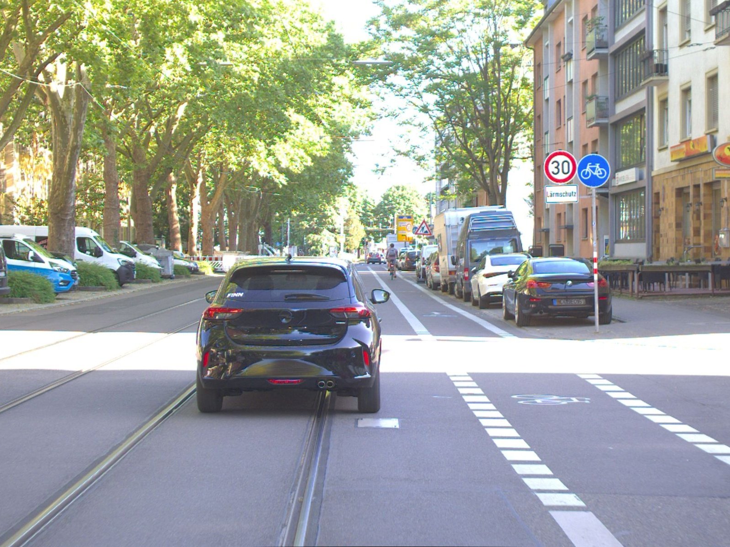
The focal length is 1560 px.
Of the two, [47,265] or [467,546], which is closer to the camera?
[467,546]

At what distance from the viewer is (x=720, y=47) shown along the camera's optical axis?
4690 centimetres

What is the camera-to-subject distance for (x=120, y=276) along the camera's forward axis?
191ft

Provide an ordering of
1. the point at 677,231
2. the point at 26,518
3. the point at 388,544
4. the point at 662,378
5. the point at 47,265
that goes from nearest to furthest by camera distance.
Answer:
1. the point at 388,544
2. the point at 26,518
3. the point at 662,378
4. the point at 47,265
5. the point at 677,231

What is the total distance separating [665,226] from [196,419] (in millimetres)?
42585

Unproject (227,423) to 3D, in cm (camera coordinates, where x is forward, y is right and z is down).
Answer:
(1380, -121, 132)

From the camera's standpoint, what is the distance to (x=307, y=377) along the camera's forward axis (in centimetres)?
1354

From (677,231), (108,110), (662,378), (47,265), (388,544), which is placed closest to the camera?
(388,544)

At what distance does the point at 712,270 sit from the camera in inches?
1601

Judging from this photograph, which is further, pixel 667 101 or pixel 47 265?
pixel 667 101

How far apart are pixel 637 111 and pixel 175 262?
95.0 ft

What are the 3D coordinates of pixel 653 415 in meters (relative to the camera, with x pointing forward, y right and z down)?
(15.08, 2.78, 1.36)

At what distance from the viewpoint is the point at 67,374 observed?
19.2 metres

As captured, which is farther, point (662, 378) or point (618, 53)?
point (618, 53)

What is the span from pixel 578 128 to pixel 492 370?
5879 centimetres

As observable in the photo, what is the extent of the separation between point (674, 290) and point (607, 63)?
27095mm

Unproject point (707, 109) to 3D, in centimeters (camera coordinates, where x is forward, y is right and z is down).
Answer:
(4854, 1066, -508)

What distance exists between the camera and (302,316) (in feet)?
44.7

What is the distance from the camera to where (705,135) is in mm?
50349

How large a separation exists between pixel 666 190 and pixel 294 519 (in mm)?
47571

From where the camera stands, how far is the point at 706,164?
159ft

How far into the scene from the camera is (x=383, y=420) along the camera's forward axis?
14100 mm

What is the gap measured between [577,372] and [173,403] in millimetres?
6048
